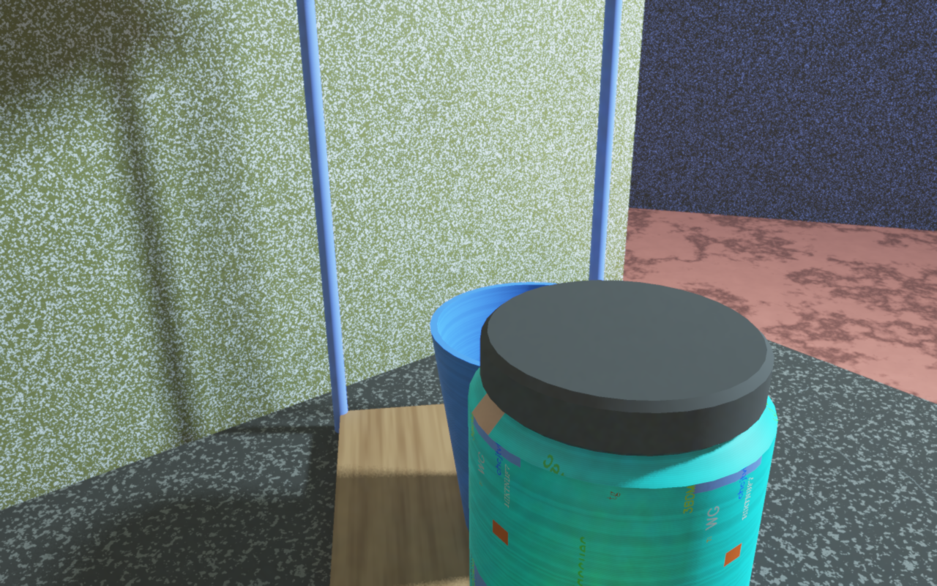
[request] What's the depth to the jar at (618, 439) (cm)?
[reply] about 17.0 centimetres
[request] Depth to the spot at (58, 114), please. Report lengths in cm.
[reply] about 35.5 centimetres
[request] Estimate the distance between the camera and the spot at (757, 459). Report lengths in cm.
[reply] about 18.0 centimetres
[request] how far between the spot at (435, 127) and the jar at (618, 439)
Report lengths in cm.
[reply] about 35.7 centimetres
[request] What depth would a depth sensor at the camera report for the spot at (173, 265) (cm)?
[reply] about 41.2 centimetres
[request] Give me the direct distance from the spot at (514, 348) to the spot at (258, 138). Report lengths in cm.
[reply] about 28.2 centimetres
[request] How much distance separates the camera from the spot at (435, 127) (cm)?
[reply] about 49.3 centimetres
